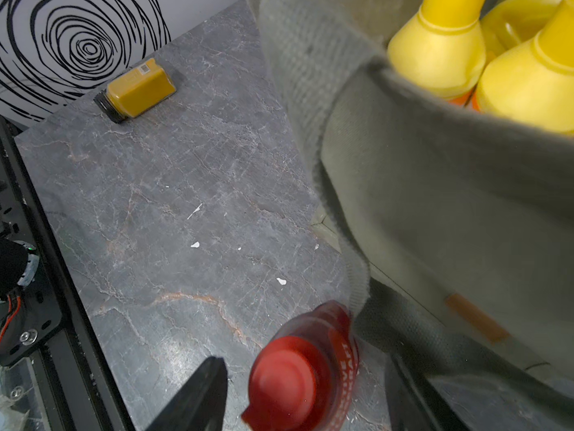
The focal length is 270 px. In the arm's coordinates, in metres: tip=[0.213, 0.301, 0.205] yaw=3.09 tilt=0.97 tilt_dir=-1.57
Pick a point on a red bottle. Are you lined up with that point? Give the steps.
Red bottle: at (302, 382)
Going straight down, the gripper lands at: (306, 367)
Gap right in the picture ≈ -0.001 m
Gap up in the picture ≈ -0.004 m
Picture right, in the arm's axes = (cos(yaw), sin(yaw)) = (cos(3.09), sin(3.09)) = (-0.999, 0.052)
Picture up, in the arm's axes = (-sin(yaw), cos(yaw)) = (-0.052, -0.999)
Move = gap right · picture right + gap up · picture up = -0.001 · (-0.999, 0.052) + (-0.004) · (-0.052, -0.999) = (0.001, 0.004) m
Goal = tip + move = (0.213, 0.301) + (0.001, 0.004) = (0.214, 0.305) m
Length of the move = √(0.001² + 0.004²) = 0.004 m
Lined up (within 0.02 m)? 0.004 < 0.02, so yes
